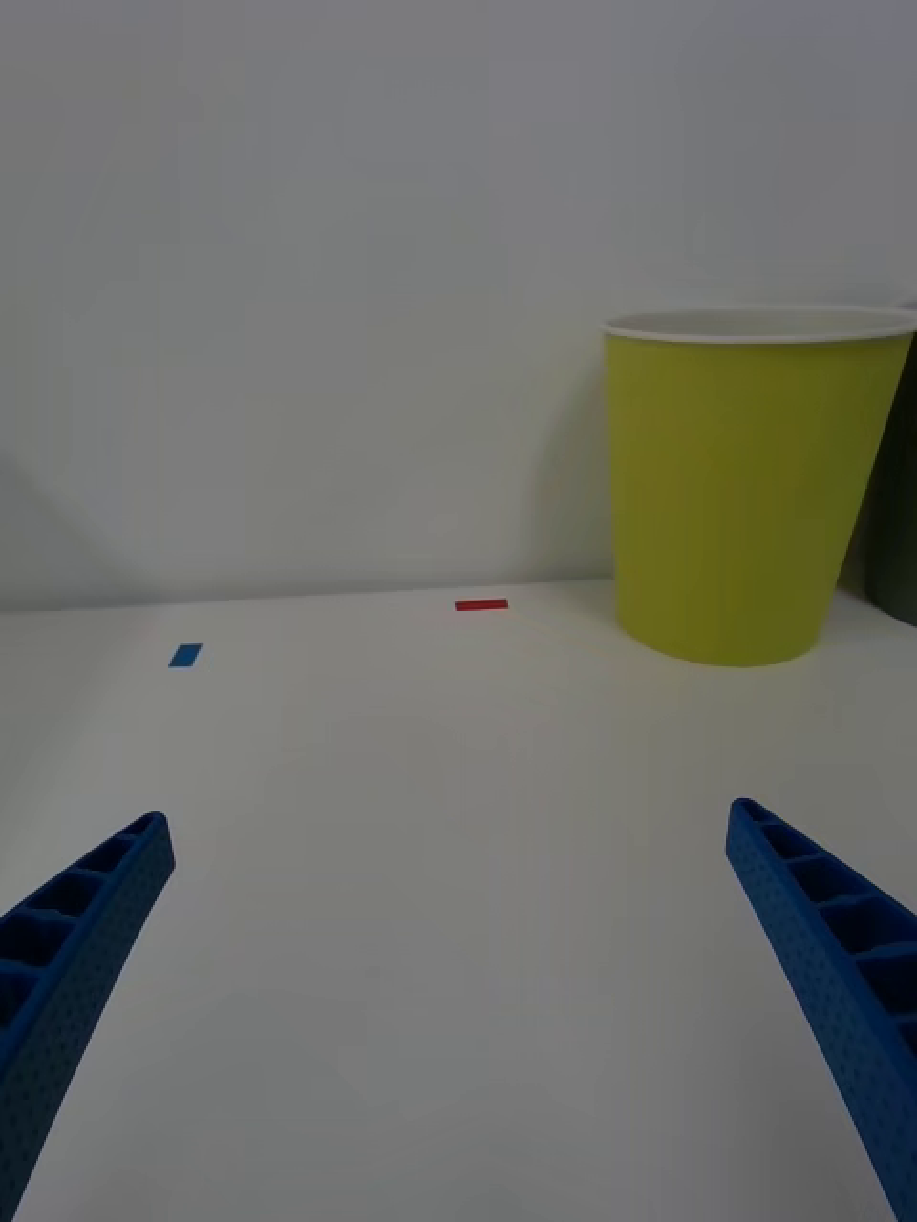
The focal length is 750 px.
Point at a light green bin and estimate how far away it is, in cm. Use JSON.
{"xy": [751, 487], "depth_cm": 45.5}
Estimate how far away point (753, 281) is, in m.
0.588
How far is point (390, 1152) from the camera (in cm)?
24.4
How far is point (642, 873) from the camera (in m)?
0.353
